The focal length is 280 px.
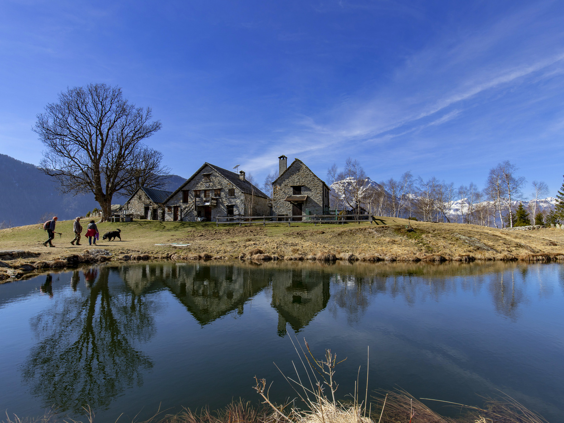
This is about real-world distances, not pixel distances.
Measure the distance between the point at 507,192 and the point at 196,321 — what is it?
52066mm

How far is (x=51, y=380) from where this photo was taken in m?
5.76

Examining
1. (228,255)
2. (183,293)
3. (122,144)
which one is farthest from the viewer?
(122,144)

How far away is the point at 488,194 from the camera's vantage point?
50044 millimetres

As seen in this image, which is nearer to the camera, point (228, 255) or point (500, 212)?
point (228, 255)

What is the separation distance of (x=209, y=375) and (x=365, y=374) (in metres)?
3.17

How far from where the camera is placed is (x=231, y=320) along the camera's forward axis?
9.31m

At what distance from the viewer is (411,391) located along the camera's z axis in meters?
5.03

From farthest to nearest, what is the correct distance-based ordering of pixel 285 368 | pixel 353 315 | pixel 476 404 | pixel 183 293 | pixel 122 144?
pixel 122 144 → pixel 183 293 → pixel 353 315 → pixel 285 368 → pixel 476 404

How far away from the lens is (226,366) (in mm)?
6164

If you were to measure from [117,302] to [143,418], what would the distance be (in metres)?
7.78

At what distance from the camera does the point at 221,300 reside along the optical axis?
38.0 feet

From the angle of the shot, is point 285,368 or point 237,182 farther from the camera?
point 237,182

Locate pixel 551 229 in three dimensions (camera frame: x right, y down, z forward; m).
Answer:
(37.77, 2.48, 38.36)

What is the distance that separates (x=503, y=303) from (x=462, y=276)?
16.9 feet

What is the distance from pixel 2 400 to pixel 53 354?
193cm

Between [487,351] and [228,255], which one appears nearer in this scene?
[487,351]

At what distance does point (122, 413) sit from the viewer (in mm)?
4670

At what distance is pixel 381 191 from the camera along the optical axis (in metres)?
59.7

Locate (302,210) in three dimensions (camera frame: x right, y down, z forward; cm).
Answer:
(310, -12, 4270)

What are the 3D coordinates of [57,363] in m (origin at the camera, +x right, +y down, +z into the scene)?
(-4.97, 3.38, 6.50)

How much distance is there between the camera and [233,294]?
12.5m

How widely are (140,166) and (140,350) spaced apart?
4759 centimetres
